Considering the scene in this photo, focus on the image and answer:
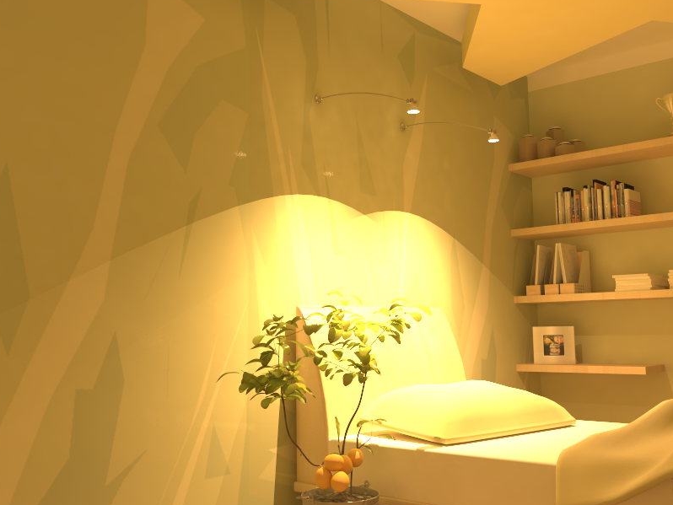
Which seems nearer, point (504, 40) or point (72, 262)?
point (72, 262)

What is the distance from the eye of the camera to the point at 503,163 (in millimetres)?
4467

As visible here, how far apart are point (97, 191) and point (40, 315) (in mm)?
437

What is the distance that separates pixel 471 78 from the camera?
4270mm

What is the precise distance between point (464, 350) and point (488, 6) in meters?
1.77

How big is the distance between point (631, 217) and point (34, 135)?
9.98ft

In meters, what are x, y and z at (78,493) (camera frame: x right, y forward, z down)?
(-0.78, 2.29, 0.73)

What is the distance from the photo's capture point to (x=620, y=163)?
4.35 metres

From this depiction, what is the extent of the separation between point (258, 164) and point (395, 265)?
947 mm

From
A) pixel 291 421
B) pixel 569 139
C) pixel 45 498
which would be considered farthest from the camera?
pixel 569 139

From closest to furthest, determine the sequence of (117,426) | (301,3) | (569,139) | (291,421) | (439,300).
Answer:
(117,426)
(291,421)
(301,3)
(439,300)
(569,139)

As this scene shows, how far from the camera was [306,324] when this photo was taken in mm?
2957

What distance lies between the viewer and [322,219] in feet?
10.6

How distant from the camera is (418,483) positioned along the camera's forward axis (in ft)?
8.33

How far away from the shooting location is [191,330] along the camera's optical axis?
2658mm

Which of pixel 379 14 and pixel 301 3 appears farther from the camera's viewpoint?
pixel 379 14

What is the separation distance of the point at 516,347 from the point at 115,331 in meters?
2.68

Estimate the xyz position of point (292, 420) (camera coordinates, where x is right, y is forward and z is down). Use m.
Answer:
(-0.18, 2.99, 0.67)

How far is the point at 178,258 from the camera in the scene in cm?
264

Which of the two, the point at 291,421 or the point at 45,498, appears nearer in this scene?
the point at 45,498

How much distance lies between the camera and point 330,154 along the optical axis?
3.29m

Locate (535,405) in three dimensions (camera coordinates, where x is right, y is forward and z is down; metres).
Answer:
(0.79, 2.97, 0.61)

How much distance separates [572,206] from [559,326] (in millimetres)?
703
